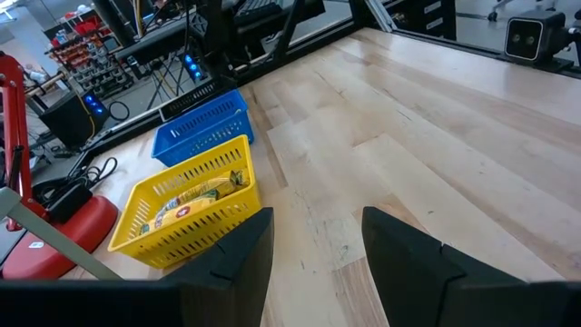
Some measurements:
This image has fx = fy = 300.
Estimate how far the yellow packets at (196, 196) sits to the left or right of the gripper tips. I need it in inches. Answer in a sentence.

Measured sideways from the fingers, the position of the yellow packets at (196, 196) is 4.5 inches to the left.

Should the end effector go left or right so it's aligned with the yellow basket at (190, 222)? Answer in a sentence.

To grasp the yellow basket at (190, 222), the jaws have to slide left.

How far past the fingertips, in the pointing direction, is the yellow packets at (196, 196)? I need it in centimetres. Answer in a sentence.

Looking down the gripper's axis, the fingertips are behind the yellow packets at (196, 196) by 19.0 centimetres.

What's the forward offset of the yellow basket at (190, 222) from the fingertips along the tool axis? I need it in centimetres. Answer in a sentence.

Along the gripper's pointing direction, the yellow basket at (190, 222) lies ahead of the fingertips by 14.6 centimetres.

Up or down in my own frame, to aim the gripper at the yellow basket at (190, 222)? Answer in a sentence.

For pointing at the yellow basket at (190, 222), the required vertical shift in the tool frame is down.

